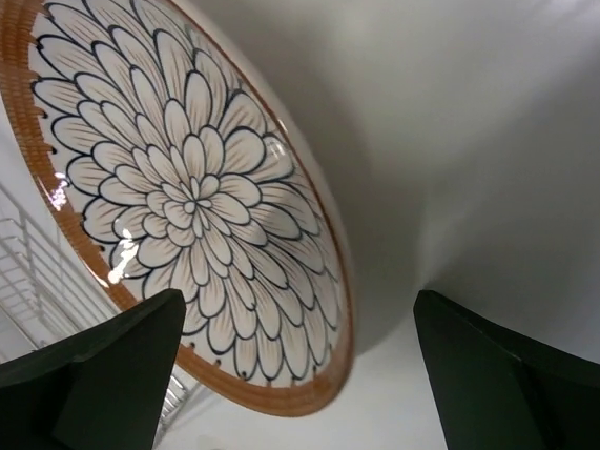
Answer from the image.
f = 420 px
Report the depth value at the surface at <401, 409>.
a: 12.3 cm
b: 18.6 cm
-> b
Estimate how far from the lens the surface at <353, 141> is.
a: 9.4 cm
b: 13.2 cm
-> b
Not the pixel distance, the real one: how far is the surface at <14, 113> from the surface at <39, 210>?
a: 13.7 cm
b: 19.4 cm
-> b
Is the surface at <575, 368> nearer the camera than the surface at <39, 210>, or is it the reverse?
a: the surface at <575, 368>
b: the surface at <39, 210>
-> a
The surface at <198, 298> or the surface at <327, 135>, farther from camera?
a: the surface at <198, 298>
b: the surface at <327, 135>
-> a
What's the camera depth reading for the surface at <14, 113>?
a: 10.8 cm
b: 5.3 cm
c: 22.2 cm
-> c
